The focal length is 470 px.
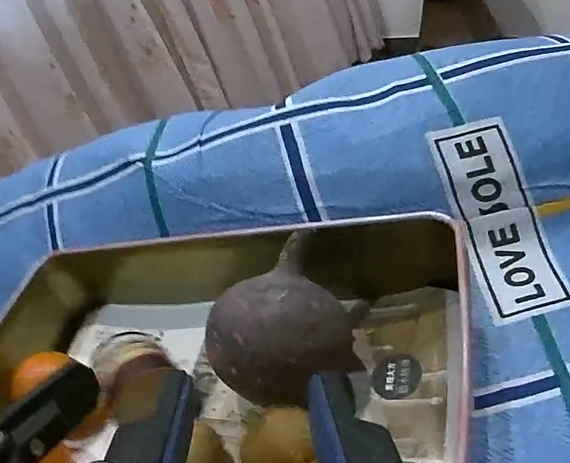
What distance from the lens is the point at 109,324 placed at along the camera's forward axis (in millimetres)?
233

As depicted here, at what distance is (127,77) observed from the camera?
1246 millimetres

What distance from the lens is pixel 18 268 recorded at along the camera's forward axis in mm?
266

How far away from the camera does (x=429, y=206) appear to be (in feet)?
0.654

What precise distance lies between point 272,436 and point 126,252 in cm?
11.4

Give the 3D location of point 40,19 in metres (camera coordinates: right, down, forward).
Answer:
(-0.608, -0.555, 1.000)

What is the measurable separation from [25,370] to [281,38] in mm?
1756

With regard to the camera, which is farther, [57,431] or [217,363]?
[217,363]

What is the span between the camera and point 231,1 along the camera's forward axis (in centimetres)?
147.9

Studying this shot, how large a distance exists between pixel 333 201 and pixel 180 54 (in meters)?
1.287

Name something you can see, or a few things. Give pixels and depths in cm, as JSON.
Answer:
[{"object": "small brown fruit", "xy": [281, 444], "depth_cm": 13.1}]

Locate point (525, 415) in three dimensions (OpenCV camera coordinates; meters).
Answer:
(0.082, 0.060, 0.136)

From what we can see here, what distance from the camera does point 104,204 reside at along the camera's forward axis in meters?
0.249

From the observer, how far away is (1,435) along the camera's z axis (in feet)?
0.318

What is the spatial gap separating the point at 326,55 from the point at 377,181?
1.928 meters

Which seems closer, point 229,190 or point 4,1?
point 229,190

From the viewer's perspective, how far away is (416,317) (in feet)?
0.580

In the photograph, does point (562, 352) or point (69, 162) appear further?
point (69, 162)
